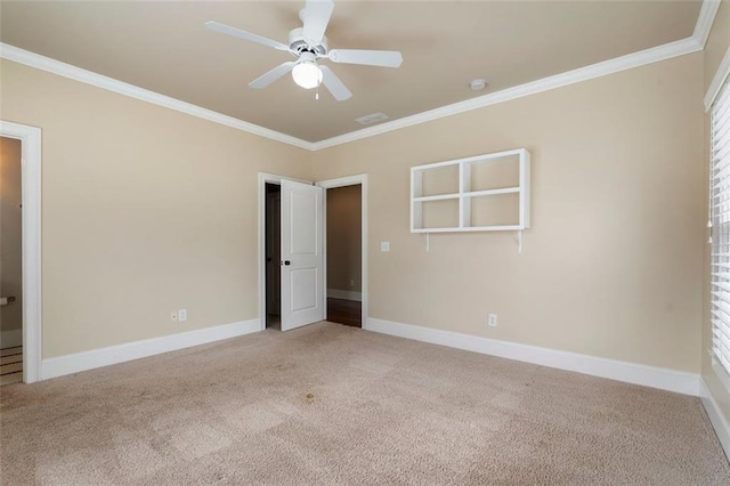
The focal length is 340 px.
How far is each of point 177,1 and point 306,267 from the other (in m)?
3.25

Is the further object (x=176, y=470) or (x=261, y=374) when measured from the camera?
(x=261, y=374)

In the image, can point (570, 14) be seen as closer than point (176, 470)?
No

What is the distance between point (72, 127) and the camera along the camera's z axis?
299 cm

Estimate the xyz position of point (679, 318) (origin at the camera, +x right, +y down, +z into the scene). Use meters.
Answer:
(2.39, 0.58, 2.60)

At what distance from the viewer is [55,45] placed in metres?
2.60

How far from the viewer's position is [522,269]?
3307mm

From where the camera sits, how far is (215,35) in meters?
2.46

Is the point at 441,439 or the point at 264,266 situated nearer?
the point at 441,439

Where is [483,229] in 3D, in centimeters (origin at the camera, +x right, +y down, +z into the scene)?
(119, -13, 345)

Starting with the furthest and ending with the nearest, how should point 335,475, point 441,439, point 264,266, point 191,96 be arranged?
point 264,266 > point 191,96 > point 441,439 > point 335,475

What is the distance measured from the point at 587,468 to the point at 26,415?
3.41 metres

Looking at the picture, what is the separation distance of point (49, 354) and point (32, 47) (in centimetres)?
246

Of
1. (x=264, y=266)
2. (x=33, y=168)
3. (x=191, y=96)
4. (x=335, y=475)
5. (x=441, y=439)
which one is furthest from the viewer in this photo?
(x=264, y=266)

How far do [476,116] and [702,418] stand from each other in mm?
3017

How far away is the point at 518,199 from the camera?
10.9 ft

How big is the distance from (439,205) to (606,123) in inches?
65.9

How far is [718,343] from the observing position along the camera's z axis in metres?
2.08

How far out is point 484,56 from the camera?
273 centimetres

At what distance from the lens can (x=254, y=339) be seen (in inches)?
159

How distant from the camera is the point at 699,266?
252 centimetres

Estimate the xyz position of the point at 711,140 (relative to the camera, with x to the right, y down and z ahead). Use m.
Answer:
(2.29, -0.67, 2.25)

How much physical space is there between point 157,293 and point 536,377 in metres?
3.70
